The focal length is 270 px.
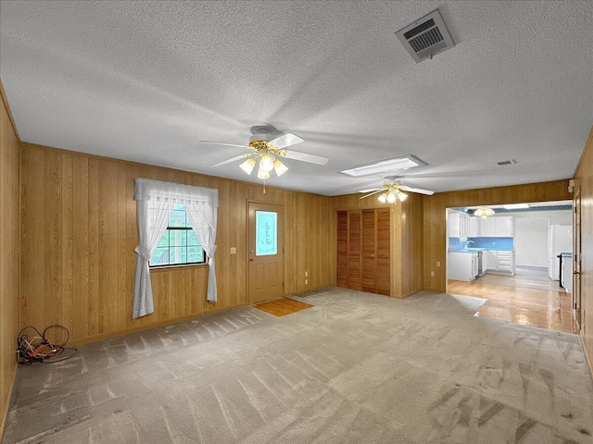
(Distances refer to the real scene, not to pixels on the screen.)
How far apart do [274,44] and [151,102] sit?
119cm

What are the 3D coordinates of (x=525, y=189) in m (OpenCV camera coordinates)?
(4.54, -0.65, 5.27)

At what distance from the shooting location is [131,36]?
54.1 inches

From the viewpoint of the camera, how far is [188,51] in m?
1.48

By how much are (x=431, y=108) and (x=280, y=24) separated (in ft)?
4.71

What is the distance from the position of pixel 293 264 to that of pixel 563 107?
511cm

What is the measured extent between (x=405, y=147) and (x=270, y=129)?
1.64 meters

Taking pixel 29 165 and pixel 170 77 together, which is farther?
pixel 29 165

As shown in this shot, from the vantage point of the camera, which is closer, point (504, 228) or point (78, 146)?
point (78, 146)

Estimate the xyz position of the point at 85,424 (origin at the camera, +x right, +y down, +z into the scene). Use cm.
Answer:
(-164, 157, 207)

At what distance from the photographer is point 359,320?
441 cm

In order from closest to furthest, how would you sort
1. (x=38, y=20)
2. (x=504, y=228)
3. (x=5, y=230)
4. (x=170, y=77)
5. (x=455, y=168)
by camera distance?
1. (x=38, y=20)
2. (x=170, y=77)
3. (x=5, y=230)
4. (x=455, y=168)
5. (x=504, y=228)

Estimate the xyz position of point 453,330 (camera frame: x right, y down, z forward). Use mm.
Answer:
(2333, 1618, 3959)

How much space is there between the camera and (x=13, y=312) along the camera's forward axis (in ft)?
8.88

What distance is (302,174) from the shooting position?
4.60 m

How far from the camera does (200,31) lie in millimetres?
1339

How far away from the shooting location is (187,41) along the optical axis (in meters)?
1.40

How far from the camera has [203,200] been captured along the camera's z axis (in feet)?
15.2

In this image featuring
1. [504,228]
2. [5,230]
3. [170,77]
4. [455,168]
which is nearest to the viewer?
[170,77]

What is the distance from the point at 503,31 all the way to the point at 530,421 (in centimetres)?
275

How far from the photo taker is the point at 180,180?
442 centimetres

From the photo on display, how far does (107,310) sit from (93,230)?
111 centimetres
